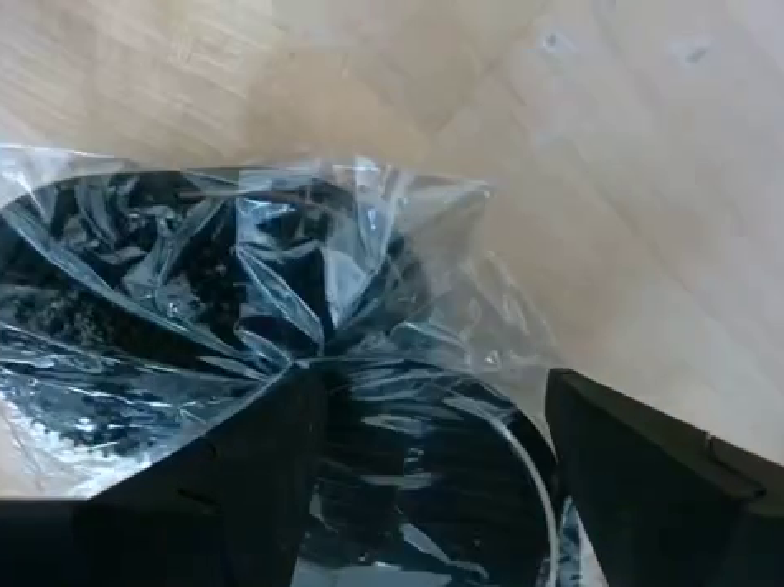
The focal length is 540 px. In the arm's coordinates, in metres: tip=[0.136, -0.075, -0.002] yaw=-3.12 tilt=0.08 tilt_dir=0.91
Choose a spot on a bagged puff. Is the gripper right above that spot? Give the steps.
Bagged puff: at (182, 314)
Where the gripper would land: (431, 385)
Error right in the image ≈ -0.051 m
Error up in the image ≈ 0.015 m
Image right, in the arm's axes = (cos(yaw), sin(yaw)) = (cos(-3.12), sin(-3.12)) = (-1.000, -0.022)
Image up, in the arm's axes = (-sin(yaw), cos(yaw)) = (0.022, -1.000)
Move = error right * image right + error up * image up = -0.051 * (-1.000, -0.022) + 0.015 * (0.022, -1.000) = (0.051, -0.014) m
Goal = tip + move = (0.136, -0.075) + (0.051, -0.014) = (0.187, -0.089) m
Length of the move = sqrt(0.051^2 + (-0.014)^2) = 0.053 m
Lined up (within 0.02 m)? 0.053 >= 0.02, so no
